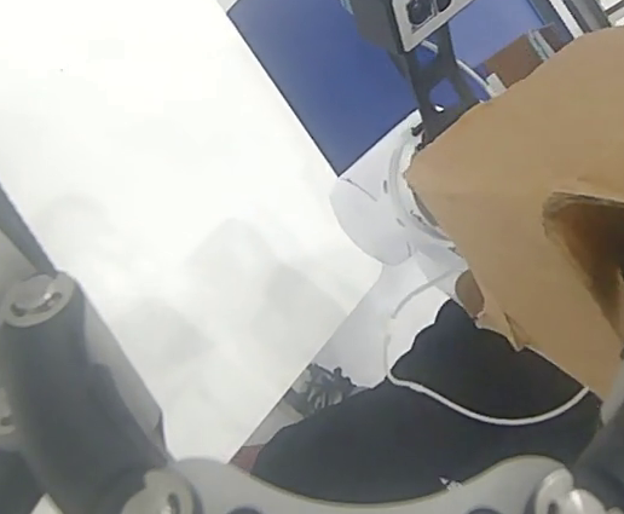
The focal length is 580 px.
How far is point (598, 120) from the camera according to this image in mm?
118

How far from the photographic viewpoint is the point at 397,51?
0.25 meters

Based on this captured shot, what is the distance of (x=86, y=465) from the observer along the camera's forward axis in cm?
7.4

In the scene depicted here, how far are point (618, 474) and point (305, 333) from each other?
51.3 cm

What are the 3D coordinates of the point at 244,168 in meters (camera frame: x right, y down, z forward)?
(-0.068, -0.090, 0.597)

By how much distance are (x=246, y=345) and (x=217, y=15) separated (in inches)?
14.86

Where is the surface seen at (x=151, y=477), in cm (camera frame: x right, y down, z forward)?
(-1.7, 2.3, 7.0)

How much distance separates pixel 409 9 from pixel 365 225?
17.2cm

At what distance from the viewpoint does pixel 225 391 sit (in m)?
0.51

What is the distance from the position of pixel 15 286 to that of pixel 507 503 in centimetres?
6.7

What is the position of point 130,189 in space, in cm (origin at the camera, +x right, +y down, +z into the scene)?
(-15.4, -5.8, 50.6)

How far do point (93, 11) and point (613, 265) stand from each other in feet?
1.82

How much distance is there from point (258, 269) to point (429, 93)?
30.9 centimetres

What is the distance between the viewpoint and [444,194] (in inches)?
6.35

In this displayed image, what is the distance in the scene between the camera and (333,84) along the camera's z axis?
76.9 centimetres

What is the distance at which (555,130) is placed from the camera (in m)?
0.13

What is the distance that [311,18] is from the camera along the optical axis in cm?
74.6

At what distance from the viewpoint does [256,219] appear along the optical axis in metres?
0.59
